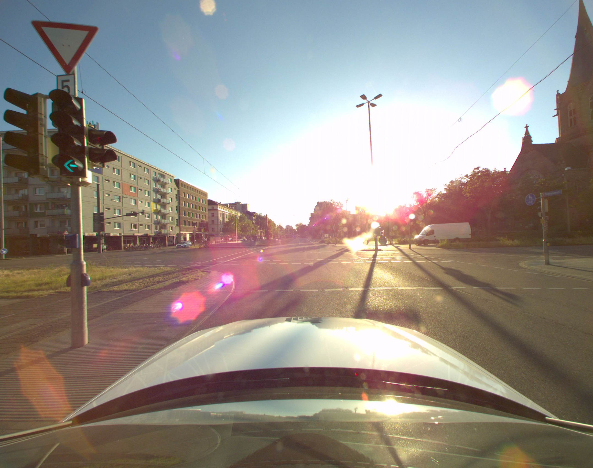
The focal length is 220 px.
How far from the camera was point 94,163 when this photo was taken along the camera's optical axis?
3.22 metres

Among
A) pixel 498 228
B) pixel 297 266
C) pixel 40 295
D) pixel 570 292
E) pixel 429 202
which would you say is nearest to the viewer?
pixel 570 292

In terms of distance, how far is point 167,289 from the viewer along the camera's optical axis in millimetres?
6620

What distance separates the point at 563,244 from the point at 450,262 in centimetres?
1808

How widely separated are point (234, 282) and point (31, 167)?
5335mm

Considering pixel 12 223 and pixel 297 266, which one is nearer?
pixel 297 266

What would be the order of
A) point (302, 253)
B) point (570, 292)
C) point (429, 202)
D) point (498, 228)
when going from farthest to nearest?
point (429, 202), point (498, 228), point (302, 253), point (570, 292)

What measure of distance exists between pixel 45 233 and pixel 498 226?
109632mm

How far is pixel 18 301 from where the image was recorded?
5.79 meters

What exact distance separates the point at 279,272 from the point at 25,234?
52756 millimetres

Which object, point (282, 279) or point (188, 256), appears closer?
point (282, 279)

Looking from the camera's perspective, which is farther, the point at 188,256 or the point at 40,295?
the point at 188,256

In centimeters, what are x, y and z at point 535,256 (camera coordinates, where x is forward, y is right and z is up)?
(1397, 1480, -149)

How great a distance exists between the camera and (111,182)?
147 ft

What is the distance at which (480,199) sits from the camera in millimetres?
38359

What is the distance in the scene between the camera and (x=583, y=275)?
25.6 feet

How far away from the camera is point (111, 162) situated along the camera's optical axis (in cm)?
347

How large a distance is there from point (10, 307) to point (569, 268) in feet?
61.2

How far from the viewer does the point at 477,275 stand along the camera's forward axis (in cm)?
809

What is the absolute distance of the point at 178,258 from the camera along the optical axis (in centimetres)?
1792

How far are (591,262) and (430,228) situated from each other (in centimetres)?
1918

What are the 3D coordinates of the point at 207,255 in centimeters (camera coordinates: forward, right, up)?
(1968, -824, -202)

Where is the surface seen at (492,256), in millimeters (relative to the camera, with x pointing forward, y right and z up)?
(14140, 12204, -1510)
